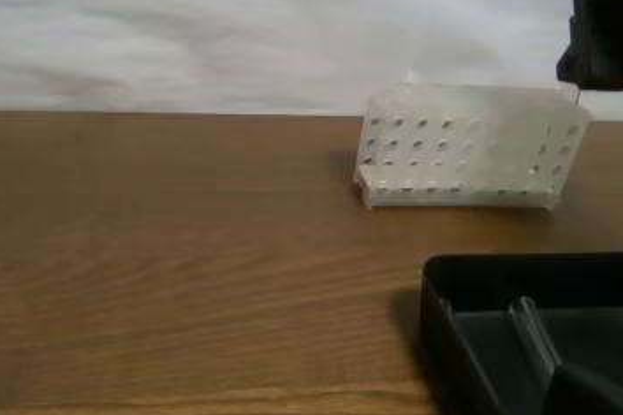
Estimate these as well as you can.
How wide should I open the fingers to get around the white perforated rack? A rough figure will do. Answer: approx. 10 cm
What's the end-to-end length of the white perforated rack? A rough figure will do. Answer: approx. 20 cm
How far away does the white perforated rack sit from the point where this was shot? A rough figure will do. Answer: approx. 48 cm
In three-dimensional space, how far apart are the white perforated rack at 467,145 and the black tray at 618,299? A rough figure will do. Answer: approx. 16 cm
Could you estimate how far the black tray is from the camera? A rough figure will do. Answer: approx. 39 cm
